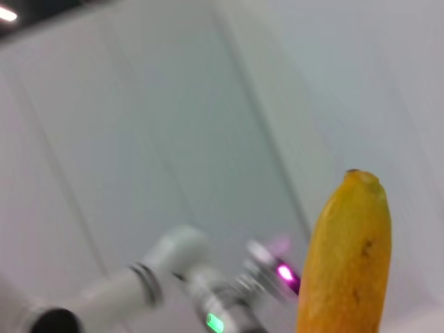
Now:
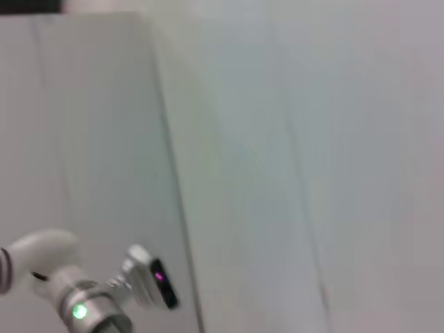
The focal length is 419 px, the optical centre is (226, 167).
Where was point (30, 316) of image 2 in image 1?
[187, 301]
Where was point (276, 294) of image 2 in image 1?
[430, 273]
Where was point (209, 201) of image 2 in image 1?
[335, 177]
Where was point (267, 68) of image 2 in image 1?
[382, 36]
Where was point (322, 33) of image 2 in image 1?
out of view
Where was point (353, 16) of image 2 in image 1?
out of view
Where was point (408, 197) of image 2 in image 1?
out of view
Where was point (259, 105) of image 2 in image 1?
[377, 77]
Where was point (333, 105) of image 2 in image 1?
out of view
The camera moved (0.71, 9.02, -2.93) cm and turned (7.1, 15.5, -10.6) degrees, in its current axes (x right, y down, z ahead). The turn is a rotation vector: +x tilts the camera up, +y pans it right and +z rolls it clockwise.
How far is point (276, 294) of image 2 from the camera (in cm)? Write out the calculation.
In image 1: (430, 273)
Lens distortion: small
With the camera's turn undone = (430, 273) rotated by (-7.1, -15.5, 10.6) degrees = (283, 344)
Parallax in y = 344 − 294 = 50 px
Pixels from centre = 344 − 167 = 177 px
Depth = (focal length × move down − pixels from centre × move ahead) / parallax = (419 × 9.02 − 177 × (-2.93)) / 50 = (3779.38 − (-518.61)) / 50 = 4297.99 / 50 = 86.0 cm
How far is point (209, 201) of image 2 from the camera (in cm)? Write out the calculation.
In image 1: (335, 177)
Lens distortion: small
With the camera's turn undone = (335, 177) rotated by (-7.1, -15.5, 10.6) degrees = (212, 237)
Parallax in y = 237 − 201 = 36 px
Pixels from centre = 237 − 167 = 70 px
Depth = (focal length × move down − pixels from centre × move ahead) / parallax = (419 × 9.02 − 70 × (-2.93)) / 36 = (3779.38 − (-205.1)) / 36 = 3984.48 / 36 = 110.7 cm
